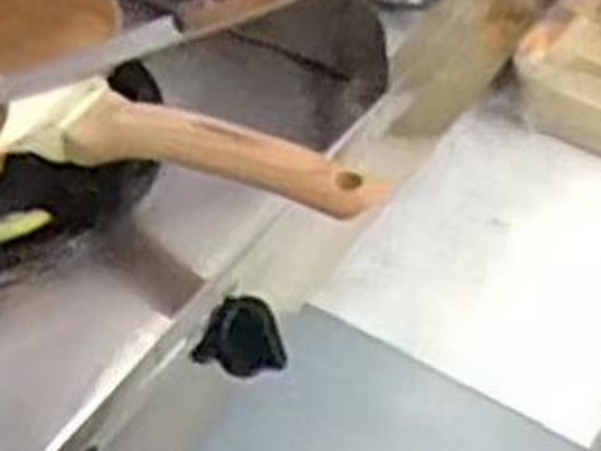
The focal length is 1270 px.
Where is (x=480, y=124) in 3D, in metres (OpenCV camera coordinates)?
(0.124, -0.070, 0.880)

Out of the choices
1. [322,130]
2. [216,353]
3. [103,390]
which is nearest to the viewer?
[103,390]

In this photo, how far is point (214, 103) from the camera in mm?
745

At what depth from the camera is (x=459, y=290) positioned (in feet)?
2.659

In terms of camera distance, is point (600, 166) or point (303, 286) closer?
point (303, 286)

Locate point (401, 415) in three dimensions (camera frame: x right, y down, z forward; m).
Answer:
(0.059, 0.110, 0.746)

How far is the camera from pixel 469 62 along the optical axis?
90.0 centimetres

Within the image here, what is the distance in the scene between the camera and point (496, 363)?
75.3cm

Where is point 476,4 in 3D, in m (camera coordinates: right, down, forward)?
(0.119, -0.150, 0.864)

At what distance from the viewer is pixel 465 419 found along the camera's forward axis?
2.424ft

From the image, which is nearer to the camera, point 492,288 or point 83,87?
point 83,87

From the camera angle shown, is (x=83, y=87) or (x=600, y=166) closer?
(x=83, y=87)

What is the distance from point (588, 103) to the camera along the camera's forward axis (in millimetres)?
848

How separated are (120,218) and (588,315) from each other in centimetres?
30.0

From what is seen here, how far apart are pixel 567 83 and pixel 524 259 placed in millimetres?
121

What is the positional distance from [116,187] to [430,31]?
0.308 metres

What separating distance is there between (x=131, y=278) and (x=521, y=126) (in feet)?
1.107

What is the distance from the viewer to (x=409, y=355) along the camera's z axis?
2.489 ft

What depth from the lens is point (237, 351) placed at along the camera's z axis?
0.656m

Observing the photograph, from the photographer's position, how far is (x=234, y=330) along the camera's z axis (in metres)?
0.644

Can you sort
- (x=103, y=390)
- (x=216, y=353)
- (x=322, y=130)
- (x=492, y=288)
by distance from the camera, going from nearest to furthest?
(x=103, y=390) < (x=216, y=353) < (x=322, y=130) < (x=492, y=288)

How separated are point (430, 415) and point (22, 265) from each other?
254 mm

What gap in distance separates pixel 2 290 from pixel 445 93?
39.6 centimetres
